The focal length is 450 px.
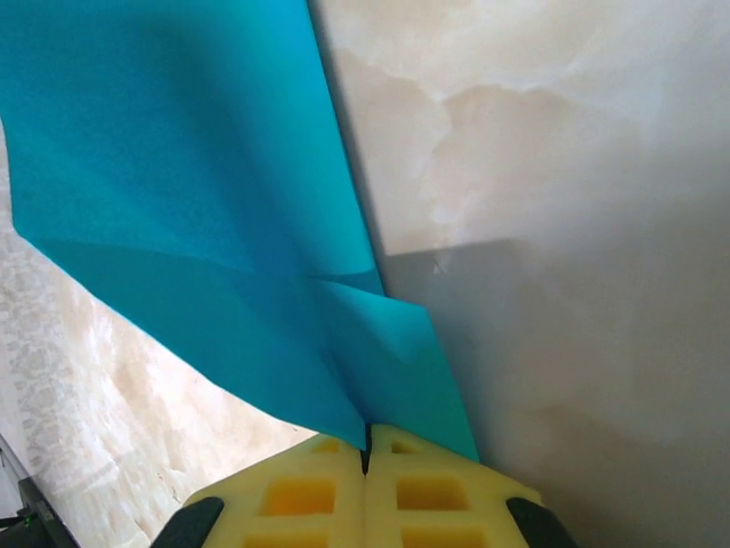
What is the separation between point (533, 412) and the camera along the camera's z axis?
7.0 cm

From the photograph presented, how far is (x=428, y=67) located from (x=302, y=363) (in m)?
0.056

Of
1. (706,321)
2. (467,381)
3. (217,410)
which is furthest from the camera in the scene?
(217,410)

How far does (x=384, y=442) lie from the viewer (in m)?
0.081

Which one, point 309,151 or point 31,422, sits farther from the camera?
point 31,422

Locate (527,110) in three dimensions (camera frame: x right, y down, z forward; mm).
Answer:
(23, -24, 63)

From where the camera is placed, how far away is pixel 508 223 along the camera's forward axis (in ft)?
0.222

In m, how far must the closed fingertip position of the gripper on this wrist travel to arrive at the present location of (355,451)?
0.016

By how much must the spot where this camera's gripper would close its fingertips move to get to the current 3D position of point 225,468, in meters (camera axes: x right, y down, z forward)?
(-0.048, 0.028, 0.057)

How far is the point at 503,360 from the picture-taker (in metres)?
0.072

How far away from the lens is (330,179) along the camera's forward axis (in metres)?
0.086

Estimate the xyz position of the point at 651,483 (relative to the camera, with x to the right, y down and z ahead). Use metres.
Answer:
(0.039, 0.028, 0.060)

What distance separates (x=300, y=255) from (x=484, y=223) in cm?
3.7

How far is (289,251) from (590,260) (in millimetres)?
54

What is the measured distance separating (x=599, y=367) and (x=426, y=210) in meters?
0.036

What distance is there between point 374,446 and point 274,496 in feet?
0.062

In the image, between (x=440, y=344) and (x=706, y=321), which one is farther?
(x=440, y=344)

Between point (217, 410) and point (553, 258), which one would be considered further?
point (217, 410)

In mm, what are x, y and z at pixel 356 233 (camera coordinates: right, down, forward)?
(-2, -9, 85)

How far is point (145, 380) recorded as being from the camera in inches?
7.27

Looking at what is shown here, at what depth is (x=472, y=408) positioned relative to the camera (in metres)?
0.078

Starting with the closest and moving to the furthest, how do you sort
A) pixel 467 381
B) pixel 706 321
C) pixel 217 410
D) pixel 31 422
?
1. pixel 706 321
2. pixel 467 381
3. pixel 217 410
4. pixel 31 422

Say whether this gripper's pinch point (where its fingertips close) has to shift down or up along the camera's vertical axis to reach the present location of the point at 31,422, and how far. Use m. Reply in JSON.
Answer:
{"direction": "down", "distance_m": 0.097}

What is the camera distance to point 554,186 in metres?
0.062

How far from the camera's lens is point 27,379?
382 millimetres

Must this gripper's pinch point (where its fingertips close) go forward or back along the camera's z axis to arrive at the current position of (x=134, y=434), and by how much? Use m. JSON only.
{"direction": "forward", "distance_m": 0.115}
